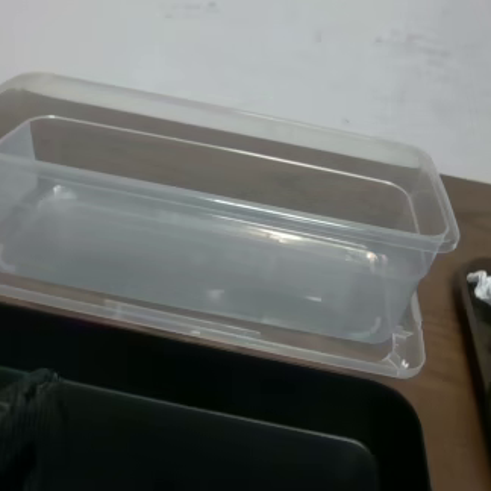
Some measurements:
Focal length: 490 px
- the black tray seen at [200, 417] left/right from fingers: Left: 4.1 centimeters.
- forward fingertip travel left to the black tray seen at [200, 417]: 12.5 centimeters.
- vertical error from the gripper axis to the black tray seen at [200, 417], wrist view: Down: 14.7 centimeters.
